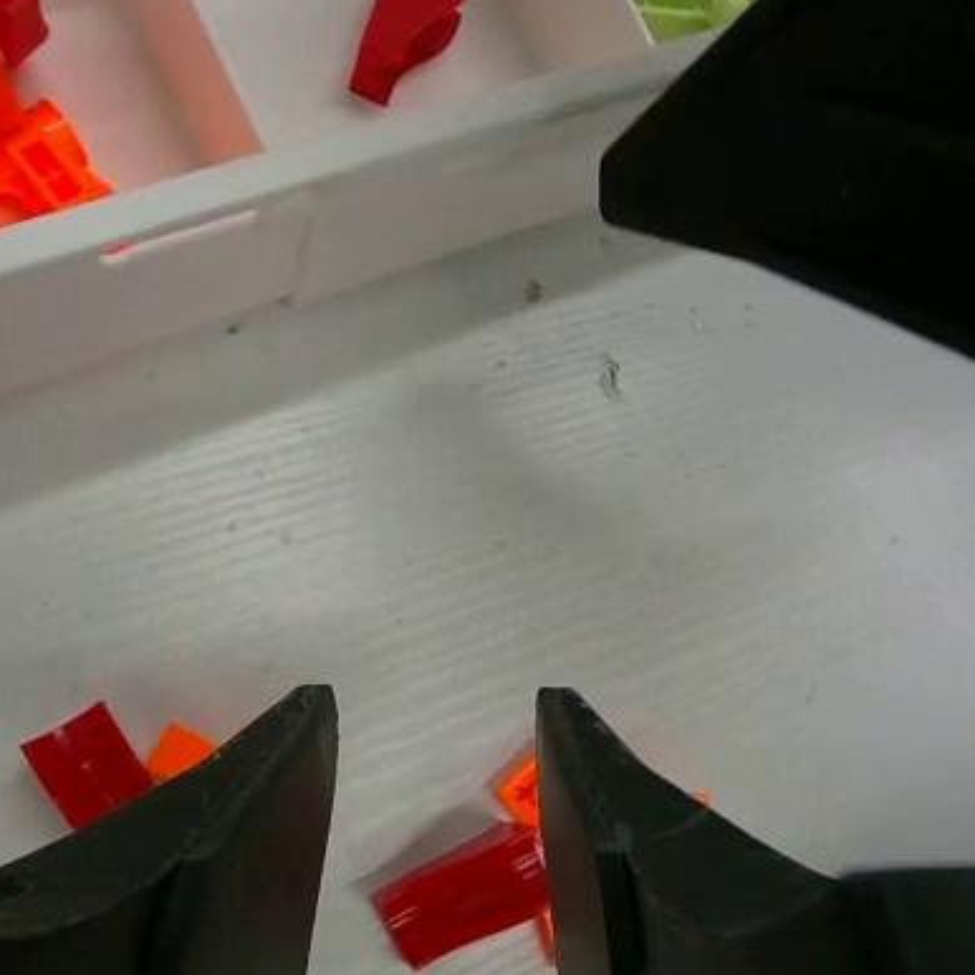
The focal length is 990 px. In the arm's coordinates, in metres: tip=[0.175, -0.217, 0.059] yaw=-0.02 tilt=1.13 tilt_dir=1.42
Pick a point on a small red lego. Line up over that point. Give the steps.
Small red lego: pixel (412, 29)
Going straight down, the gripper lands at: (385, 740)
Gap right in the picture ≈ -0.001 m
Gap up in the picture ≈ 0.152 m
Picture right, in the arm's axes = (cos(yaw), sin(yaw)) = (cos(-0.02), sin(-0.02)) = (1.000, -0.020)
Picture up, in the arm's axes = (-sin(yaw), cos(yaw)) = (0.020, 1.000)
Move = gap right × picture right + gap up × picture up = -0.001 × (1.000, -0.020) + 0.152 × (0.020, 1.000) = (0.002, 0.152) m
Target = tip + move = (0.175, -0.217) + (0.002, 0.152) = (0.177, -0.065) m
Length of the move = √(0.002² + 0.152²) = 0.152 m
Already lined up (within 0.02 m)? 0.152 ≥ 0.02, so no
